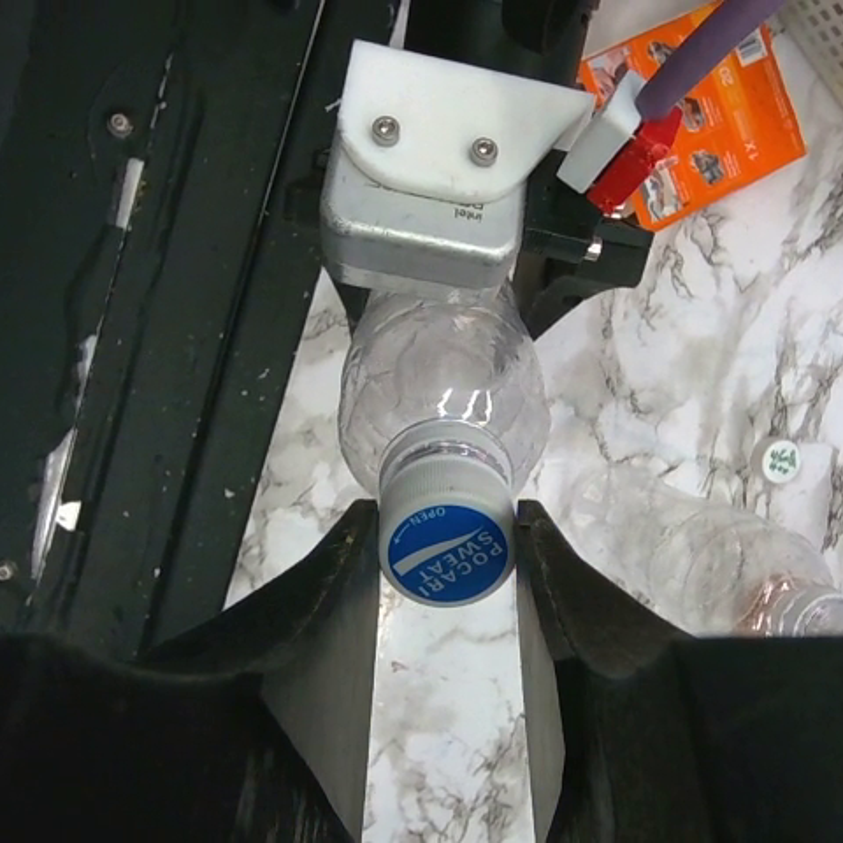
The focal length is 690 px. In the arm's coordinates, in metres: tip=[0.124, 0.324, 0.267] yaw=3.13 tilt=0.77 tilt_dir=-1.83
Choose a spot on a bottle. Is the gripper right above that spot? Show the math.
Bottle: pixel (445, 408)
Where the gripper would land: (450, 516)
Offset right in the picture ≈ 0.004 m
Offset up in the picture ≈ 0.021 m
Picture right, in the arm's axes = (cos(yaw), sin(yaw)) = (cos(3.13), sin(3.13)) = (-1.000, 0.012)
Picture up, in the arm's axes = (-sin(yaw), cos(yaw)) = (-0.012, -1.000)
Move = offset right × picture right + offset up × picture up = 0.004 × (-1.000, 0.012) + 0.021 × (-0.012, -1.000) = (-0.004, -0.021) m
Target = tip + move = (0.124, 0.324) + (-0.004, -0.021) = (0.120, 0.303) m
Length of the move = √((-0.004)² + (-0.021)²) = 0.021 m
Lined up (within 0.02 m)? 0.021 ≥ 0.02, so no
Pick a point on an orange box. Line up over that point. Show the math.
Orange box: pixel (742, 132)
Where the gripper would land: (450, 516)
Offset right in the picture ≈ 0.217 m
Offset up in the picture ≈ 0.155 m
Picture right, in the arm's axes = (cos(yaw), sin(yaw)) = (cos(3.13), sin(3.13)) = (-1.000, 0.012)
Picture up, in the arm's axes = (-sin(yaw), cos(yaw)) = (-0.012, -1.000)
Move = offset right × picture right + offset up × picture up = 0.217 × (-1.000, 0.012) + 0.155 × (-0.012, -1.000) = (-0.219, -0.152) m
Target = tip + move = (0.124, 0.324) + (-0.219, -0.152) = (-0.095, 0.172) m
Length of the move = √((-0.219)² + (-0.152)²) = 0.267 m
Already lined up (within 0.02 m)? 0.267 ≥ 0.02, so no
